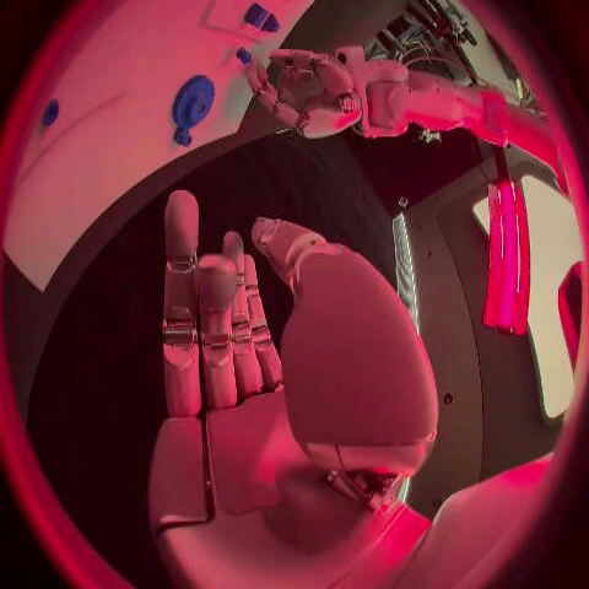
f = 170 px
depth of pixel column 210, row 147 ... 24.7cm.
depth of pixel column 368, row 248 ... 144.2cm.
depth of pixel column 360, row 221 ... 142.3cm.
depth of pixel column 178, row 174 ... 21.8cm.
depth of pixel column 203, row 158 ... 25.2cm.
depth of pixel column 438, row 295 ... 133.0cm.
